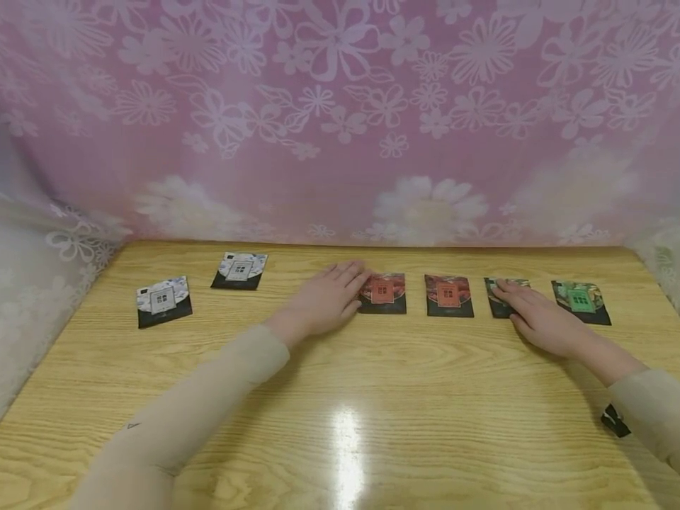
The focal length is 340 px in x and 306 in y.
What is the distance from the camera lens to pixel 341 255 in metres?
0.655

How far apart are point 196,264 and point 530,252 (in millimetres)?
625

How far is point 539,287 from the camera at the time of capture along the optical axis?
56.3 cm

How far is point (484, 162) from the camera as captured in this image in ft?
1.464

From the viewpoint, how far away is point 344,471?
16.22 inches

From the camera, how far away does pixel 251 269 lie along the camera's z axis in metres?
0.630

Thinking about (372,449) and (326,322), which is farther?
(326,322)

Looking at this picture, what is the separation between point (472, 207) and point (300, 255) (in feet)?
1.067

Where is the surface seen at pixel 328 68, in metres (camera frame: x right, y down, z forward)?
(-0.011, -0.211, 0.350)

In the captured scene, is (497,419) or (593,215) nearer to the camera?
(497,419)

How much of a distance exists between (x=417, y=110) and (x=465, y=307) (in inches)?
13.63

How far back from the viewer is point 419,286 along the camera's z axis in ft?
1.903

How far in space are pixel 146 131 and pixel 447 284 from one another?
49.3cm

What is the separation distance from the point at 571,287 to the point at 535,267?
70 mm

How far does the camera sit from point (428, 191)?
0.499 metres

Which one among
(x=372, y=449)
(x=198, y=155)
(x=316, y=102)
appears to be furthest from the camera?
(x=198, y=155)

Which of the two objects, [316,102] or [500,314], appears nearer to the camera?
[316,102]

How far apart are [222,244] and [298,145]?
1.082 feet

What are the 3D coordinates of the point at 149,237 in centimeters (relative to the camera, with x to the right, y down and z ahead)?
(-35.8, -3.6, 68.5)

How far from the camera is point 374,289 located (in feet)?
1.907

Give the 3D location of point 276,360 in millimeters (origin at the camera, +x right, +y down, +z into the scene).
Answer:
(-75, 140, 416)

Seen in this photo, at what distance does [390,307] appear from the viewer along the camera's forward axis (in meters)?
0.555

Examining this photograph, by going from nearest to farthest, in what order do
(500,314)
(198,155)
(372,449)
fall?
(372,449)
(198,155)
(500,314)
